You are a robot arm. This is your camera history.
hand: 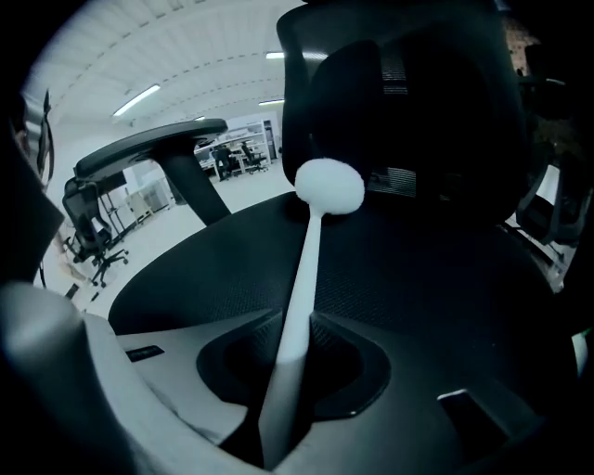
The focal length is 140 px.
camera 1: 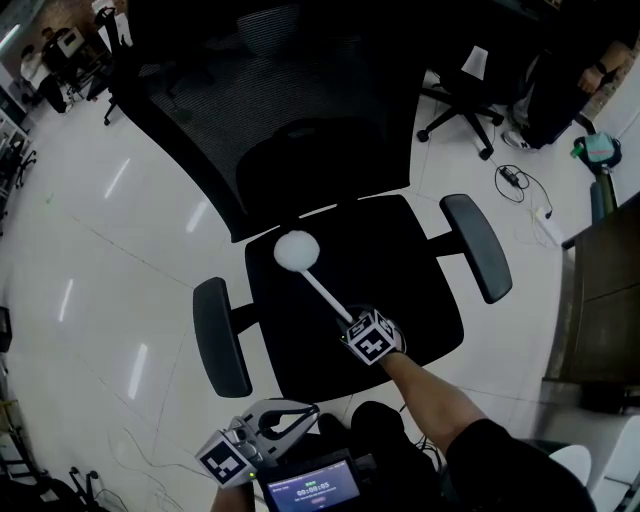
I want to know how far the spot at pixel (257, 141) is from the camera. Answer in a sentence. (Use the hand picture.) Measured from the camera, the spot at pixel (257, 141) is 6.12 m away.
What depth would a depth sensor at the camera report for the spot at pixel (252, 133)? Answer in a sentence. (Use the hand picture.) The camera depth at the spot at pixel (252, 133) is 5.83 m.
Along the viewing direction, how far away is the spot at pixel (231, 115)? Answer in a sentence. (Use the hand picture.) Relative to the camera, the spot at pixel (231, 115) sits at a depth of 5.07 m.
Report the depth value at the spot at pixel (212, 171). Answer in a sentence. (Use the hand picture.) The camera sees the spot at pixel (212, 171) at a depth of 6.79 m.
